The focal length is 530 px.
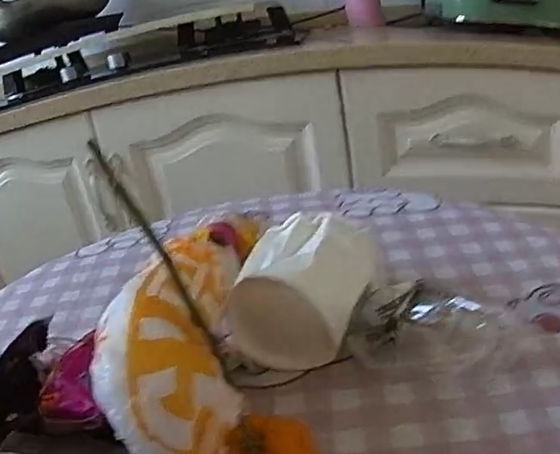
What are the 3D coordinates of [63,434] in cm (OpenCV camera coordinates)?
(-9.9, 9.5, 21.6)

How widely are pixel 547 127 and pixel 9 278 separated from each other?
107.3 cm

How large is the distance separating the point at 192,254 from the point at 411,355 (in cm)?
11.0

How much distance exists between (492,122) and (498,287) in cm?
56.9

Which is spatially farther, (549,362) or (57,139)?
(57,139)

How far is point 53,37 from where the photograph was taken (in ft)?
3.243

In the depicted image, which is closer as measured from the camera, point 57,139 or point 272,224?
point 272,224

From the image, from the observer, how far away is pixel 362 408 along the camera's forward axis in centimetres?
21.6

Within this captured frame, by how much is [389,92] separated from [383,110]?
3.1 centimetres

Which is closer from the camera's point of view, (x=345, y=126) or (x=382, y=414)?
(x=382, y=414)

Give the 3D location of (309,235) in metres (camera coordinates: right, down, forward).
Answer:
(0.016, 0.005, 0.289)

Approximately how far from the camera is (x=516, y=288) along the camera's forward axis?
284 millimetres

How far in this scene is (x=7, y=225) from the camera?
97.2cm

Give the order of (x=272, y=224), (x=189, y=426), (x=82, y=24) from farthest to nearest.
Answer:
(x=82, y=24), (x=272, y=224), (x=189, y=426)

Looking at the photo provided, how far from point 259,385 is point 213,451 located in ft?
0.301

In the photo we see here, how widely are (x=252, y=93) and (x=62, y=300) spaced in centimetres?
55.1

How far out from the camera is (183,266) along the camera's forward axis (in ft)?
0.693

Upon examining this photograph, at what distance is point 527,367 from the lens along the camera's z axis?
0.226 metres

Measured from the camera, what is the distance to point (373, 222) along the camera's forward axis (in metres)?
0.376

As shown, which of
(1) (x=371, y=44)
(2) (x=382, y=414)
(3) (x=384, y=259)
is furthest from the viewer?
(1) (x=371, y=44)

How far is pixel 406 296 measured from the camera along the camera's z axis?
0.785 feet

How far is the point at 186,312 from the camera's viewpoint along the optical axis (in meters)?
0.174

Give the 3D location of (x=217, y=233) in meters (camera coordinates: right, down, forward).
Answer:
(-0.037, 0.004, 0.312)
